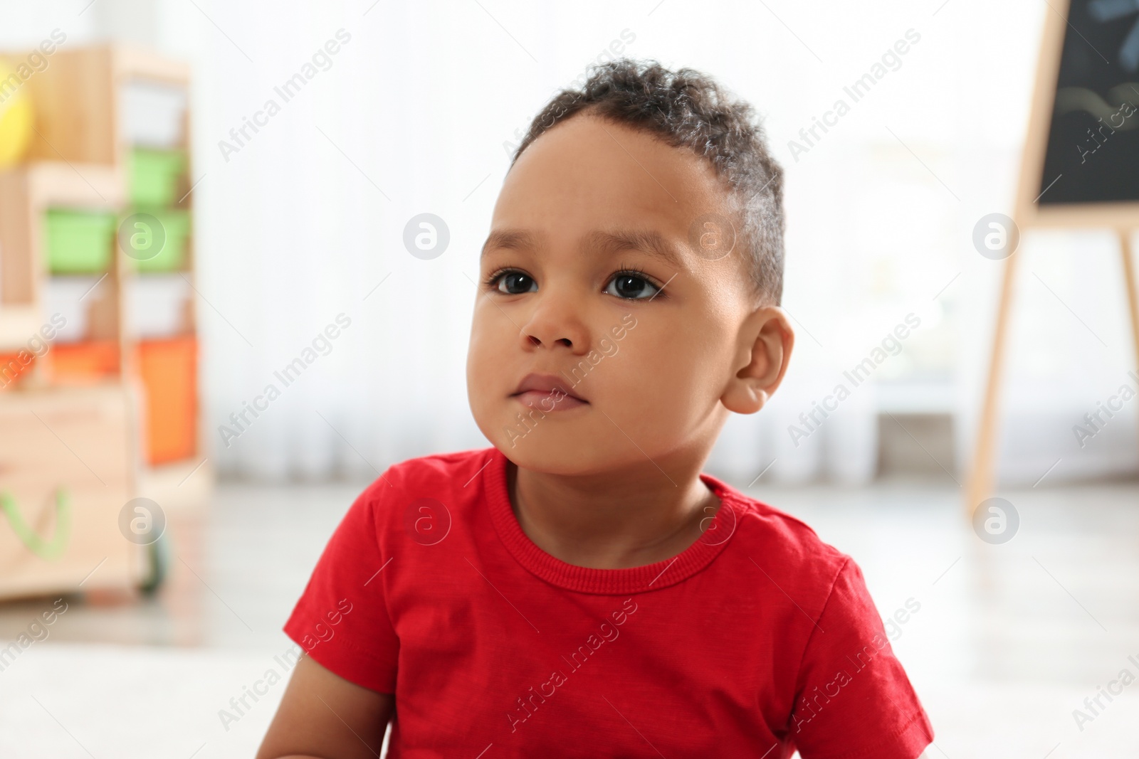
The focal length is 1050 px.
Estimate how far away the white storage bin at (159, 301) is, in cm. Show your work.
Edge pixels: (159, 273), (159, 336)
Physical span ≈ 16.5 cm
Span in the image = 336 - 273 = 63 px
Depth = focal length × physical span / span in the image = 1050 × 16.5 / 63 = 275.0 cm
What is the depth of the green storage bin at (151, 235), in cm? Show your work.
Edge pixels: (120, 232), (189, 232)
Physical span ≈ 18.1 cm
Span in the image = 189 - 120 = 69 px
Depth = focal length × physical span / span in the image = 1050 × 18.1 / 69 = 275.4 cm
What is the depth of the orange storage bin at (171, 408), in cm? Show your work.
Edge pixels: (166, 338), (178, 461)
Physical span ≈ 32.7 cm
Span in the image = √((178 - 166)² + (461 - 338)²) = 124 px
Depth = focal length × physical span / span in the image = 1050 × 32.7 / 124 = 276.9 cm
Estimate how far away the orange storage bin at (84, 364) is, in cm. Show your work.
Edge pixels: (50, 365), (119, 358)
Physical span ≈ 15.5 cm
Span in the image = √((119 - 50)² + (365 - 358)²) = 69 px
Depth = focal length × physical span / span in the image = 1050 × 15.5 / 69 = 235.9 cm
